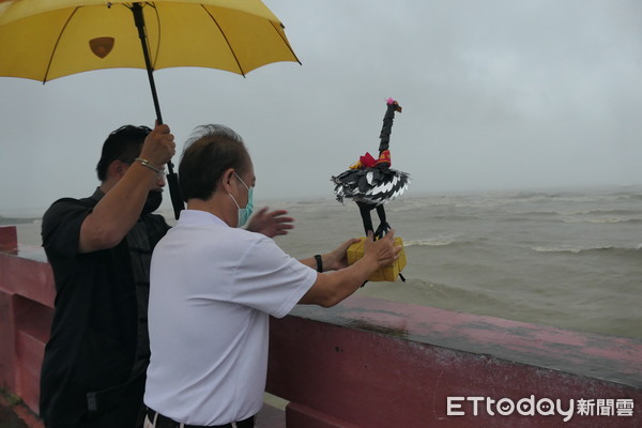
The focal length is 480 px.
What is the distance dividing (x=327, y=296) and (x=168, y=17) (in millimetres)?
1858

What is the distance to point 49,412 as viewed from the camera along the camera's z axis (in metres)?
1.97

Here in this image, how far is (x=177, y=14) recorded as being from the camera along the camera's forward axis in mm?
2576

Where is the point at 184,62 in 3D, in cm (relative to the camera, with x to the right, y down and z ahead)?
(-77, -86, 272)

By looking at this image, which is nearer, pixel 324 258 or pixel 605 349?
pixel 605 349

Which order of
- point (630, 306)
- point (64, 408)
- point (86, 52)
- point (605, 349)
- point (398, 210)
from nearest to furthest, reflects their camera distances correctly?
point (605, 349), point (64, 408), point (86, 52), point (630, 306), point (398, 210)

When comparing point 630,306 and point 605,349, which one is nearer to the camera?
point 605,349

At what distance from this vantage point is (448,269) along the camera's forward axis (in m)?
10.5

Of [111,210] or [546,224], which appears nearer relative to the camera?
[111,210]

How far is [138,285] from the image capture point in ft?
6.59

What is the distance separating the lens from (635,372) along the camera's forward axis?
52.9 inches

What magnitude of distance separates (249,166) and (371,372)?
2.85 ft

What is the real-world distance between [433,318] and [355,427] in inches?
20.3

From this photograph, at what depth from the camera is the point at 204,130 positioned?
5.69ft

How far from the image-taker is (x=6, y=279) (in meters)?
4.09

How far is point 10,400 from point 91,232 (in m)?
3.17

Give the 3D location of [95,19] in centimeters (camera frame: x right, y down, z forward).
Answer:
(-115, -99, 246)

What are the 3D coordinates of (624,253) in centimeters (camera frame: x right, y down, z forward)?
(735, 95, 1162)

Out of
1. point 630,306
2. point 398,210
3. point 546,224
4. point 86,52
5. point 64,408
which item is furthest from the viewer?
point 398,210

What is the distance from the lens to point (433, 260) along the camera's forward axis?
11.7 m

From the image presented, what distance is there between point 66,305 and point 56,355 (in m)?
0.21

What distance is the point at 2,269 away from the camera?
416cm

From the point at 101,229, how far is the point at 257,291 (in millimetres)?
626
